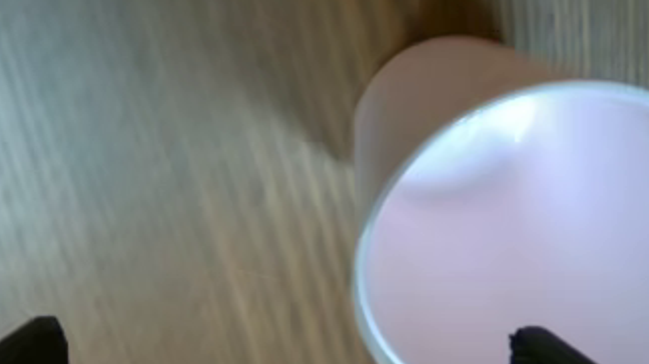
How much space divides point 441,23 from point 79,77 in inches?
4.31

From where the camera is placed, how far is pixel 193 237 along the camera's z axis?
0.705ft

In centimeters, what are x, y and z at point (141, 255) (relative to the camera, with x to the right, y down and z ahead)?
(-6.1, 2.4, 21.6)

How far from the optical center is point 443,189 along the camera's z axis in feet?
0.704

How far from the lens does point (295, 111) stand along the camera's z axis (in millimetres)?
200

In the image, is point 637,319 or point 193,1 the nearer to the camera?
point 637,319

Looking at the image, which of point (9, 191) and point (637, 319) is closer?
point (637, 319)

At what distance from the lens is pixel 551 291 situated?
172 mm

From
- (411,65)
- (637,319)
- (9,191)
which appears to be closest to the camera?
(637,319)

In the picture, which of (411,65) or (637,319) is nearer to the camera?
(637,319)

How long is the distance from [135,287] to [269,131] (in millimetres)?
72

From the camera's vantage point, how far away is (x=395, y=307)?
154 mm

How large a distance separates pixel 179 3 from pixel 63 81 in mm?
43

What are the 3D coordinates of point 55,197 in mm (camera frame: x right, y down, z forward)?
(-86, 5, 205)

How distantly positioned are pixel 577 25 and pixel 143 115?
0.135m

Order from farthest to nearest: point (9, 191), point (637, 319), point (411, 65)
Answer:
point (9, 191)
point (411, 65)
point (637, 319)

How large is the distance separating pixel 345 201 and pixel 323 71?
0.146ft

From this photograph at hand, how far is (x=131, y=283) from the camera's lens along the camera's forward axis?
0.722 feet

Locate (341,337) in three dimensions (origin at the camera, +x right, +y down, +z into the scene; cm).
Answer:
(0.6, 5.4, 23.7)

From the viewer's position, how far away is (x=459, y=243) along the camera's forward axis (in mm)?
199

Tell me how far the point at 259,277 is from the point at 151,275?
3.6cm

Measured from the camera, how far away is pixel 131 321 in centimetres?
22.6

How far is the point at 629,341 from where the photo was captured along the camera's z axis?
0.493ft
